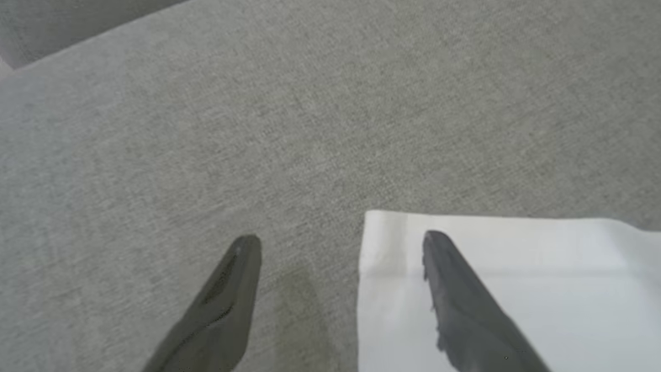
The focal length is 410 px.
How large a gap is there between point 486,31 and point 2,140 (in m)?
0.164

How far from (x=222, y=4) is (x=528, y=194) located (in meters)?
0.125

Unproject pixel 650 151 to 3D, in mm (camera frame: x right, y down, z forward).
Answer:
(102, -11, 126)

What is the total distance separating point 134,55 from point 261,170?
65 millimetres

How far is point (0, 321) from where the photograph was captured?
0.365 feet

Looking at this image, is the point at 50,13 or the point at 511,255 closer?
the point at 511,255

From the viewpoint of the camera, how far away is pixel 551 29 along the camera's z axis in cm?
14.2

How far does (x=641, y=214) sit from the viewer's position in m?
0.119

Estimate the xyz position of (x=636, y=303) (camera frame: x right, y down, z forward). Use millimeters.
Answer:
(85, 32, 108)

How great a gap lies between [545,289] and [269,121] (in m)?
0.095

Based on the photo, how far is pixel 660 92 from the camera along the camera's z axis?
134mm

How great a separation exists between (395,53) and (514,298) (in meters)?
0.086

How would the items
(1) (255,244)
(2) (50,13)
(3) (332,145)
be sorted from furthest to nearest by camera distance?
(2) (50,13)
(3) (332,145)
(1) (255,244)

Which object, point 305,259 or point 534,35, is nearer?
point 305,259

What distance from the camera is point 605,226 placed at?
117mm

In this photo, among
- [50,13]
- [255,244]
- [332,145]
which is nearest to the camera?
[255,244]

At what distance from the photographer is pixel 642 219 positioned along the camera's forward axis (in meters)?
0.119

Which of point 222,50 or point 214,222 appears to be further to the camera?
point 222,50

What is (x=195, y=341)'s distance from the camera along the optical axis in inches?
2.87

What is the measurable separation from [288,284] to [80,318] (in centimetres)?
5.8

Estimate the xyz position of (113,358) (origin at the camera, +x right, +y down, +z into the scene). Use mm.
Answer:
(-58, 46, 107)

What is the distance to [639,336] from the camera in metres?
0.104

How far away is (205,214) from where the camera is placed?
121mm
